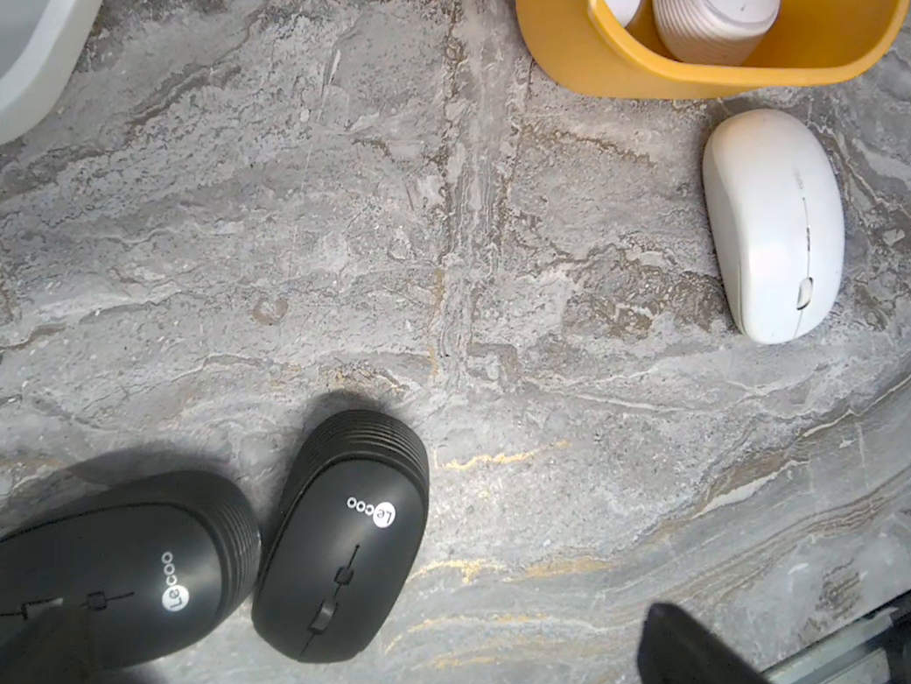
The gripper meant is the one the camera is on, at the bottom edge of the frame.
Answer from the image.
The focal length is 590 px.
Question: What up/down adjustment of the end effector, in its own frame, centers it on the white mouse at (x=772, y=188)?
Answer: The white mouse at (x=772, y=188) is 1.3 cm up.

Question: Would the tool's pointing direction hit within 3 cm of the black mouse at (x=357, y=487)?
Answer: No.

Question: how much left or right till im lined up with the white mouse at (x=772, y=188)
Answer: 19.0 cm to the right, more or less.

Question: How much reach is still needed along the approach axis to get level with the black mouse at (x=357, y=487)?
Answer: Roughly 11.1 cm ahead of the tips.

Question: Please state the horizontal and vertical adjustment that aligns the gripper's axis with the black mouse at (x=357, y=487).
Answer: It's 0.4 cm to the left and 6.9 cm down in the gripper's frame.

